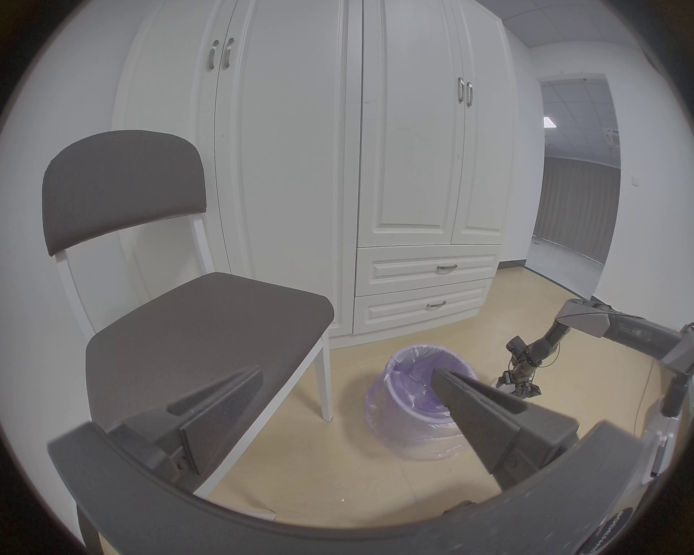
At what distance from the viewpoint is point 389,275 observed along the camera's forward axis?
673mm

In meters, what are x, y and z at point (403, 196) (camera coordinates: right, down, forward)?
(0.184, -0.265, 0.559)

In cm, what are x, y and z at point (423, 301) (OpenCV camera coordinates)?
(33.3, 10.2, 78.1)

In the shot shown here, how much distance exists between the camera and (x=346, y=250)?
59.1cm

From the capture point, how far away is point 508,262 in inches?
68.81

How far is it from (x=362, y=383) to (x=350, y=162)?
72.7 centimetres

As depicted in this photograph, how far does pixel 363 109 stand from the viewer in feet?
1.361

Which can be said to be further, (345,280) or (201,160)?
(345,280)

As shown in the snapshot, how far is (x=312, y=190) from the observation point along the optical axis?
1.598 ft

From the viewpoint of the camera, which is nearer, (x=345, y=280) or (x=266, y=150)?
(x=266, y=150)

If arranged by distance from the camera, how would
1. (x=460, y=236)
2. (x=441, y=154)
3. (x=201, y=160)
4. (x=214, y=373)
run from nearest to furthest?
(x=214, y=373)
(x=201, y=160)
(x=441, y=154)
(x=460, y=236)

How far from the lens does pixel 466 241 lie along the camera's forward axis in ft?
2.308

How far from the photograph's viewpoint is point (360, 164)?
0.487 metres

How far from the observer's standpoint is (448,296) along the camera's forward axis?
2.669 feet

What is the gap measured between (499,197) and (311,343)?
95.6cm

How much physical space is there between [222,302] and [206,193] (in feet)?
1.097

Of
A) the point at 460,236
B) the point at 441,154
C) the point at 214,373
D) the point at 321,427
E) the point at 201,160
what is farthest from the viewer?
the point at 460,236

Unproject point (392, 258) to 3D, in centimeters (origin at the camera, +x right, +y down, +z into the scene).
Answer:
(15.9, -7.1, 64.4)

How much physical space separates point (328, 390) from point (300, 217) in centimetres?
46.6

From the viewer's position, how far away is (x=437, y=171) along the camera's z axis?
0.547 metres

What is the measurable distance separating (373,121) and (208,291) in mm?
606

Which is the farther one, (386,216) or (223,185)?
(386,216)

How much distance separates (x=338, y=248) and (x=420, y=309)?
1.561 ft
